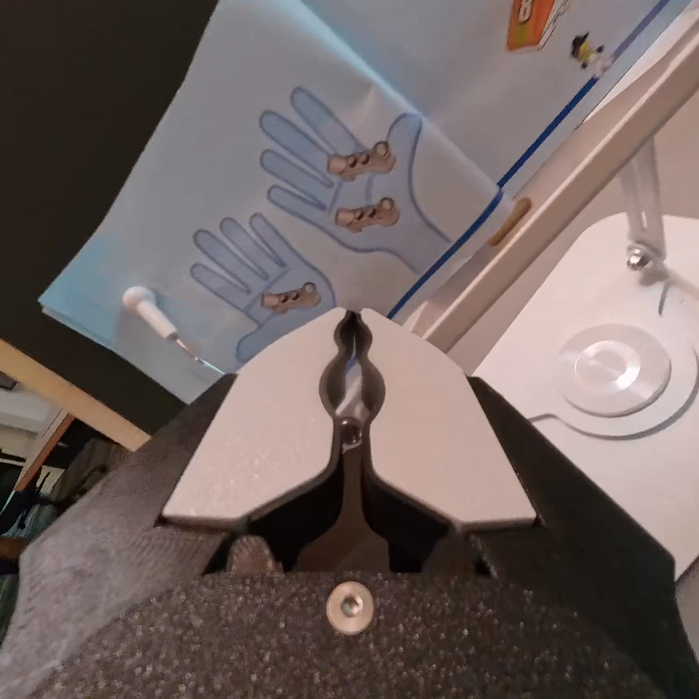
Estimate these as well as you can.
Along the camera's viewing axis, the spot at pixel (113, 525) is 63 millimeters out.
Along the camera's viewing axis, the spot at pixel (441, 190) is 121 millimeters out.
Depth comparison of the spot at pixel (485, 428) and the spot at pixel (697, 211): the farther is the spot at pixel (697, 211).
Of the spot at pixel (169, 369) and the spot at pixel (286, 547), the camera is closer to the spot at pixel (286, 547).
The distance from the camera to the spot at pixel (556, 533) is 62 millimeters.
